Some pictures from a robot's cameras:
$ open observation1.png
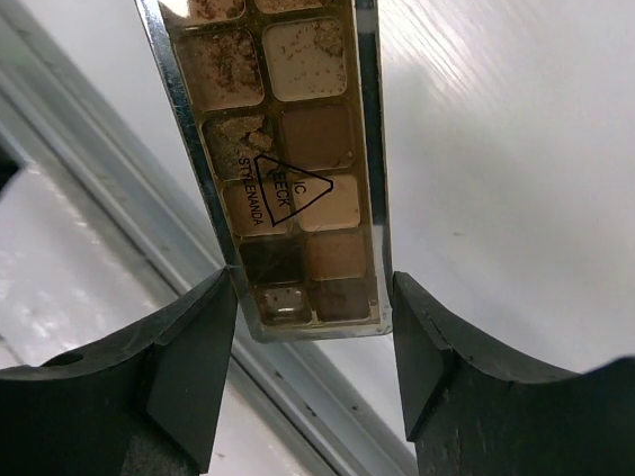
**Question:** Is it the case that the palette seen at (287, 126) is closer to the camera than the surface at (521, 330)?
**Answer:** yep

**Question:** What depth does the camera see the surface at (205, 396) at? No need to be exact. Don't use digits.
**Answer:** one hundred fourteen millimetres

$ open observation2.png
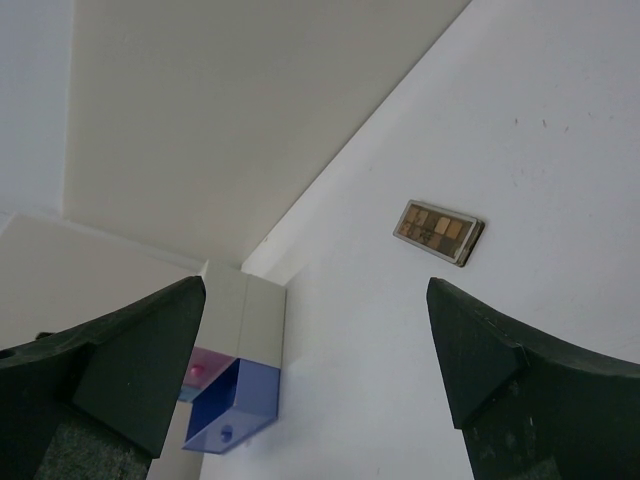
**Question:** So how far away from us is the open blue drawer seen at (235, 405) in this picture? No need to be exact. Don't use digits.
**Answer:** five hundred seventy-three millimetres

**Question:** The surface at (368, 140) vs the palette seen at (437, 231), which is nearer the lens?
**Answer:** the palette seen at (437, 231)

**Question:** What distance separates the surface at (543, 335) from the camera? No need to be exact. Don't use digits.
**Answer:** eighty-eight millimetres

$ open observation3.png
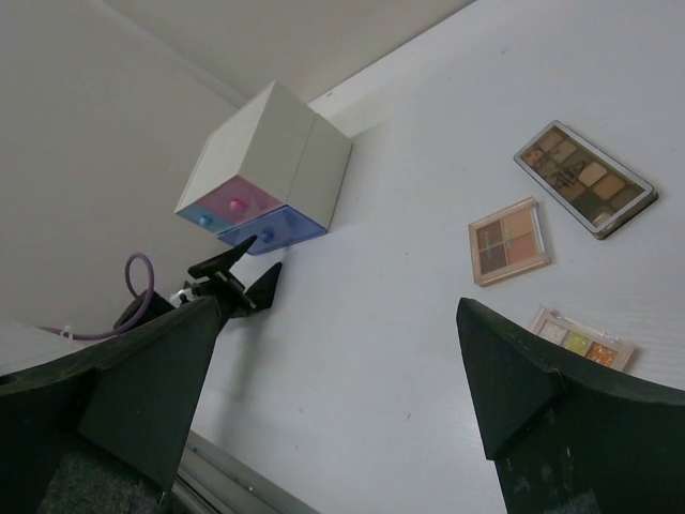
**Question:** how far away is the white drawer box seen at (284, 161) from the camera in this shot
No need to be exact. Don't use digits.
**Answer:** five hundred ninety-eight millimetres

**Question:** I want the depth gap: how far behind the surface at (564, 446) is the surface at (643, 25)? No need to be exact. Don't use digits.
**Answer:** three hundred eleven millimetres

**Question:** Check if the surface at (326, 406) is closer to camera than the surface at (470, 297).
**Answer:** nope

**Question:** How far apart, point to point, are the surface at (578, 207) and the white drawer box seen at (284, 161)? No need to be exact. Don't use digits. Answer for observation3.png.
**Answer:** three hundred ninety-two millimetres

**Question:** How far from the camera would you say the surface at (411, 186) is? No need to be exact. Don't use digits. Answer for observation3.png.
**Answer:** five hundred thirty-one millimetres

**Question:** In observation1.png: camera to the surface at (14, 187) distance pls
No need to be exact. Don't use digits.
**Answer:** three hundred seven millimetres

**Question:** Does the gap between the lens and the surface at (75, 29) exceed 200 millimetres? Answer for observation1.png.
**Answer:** yep

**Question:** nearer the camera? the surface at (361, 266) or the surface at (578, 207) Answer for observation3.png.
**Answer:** the surface at (578, 207)

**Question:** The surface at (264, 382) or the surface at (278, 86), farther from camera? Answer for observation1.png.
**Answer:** the surface at (264, 382)

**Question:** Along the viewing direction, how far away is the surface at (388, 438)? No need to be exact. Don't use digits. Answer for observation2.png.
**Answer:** three hundred ninety-three millimetres

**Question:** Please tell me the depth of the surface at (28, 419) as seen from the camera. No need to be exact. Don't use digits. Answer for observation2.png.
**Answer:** sixty-six millimetres

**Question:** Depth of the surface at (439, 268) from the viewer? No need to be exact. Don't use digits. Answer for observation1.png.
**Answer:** two hundred forty-two millimetres

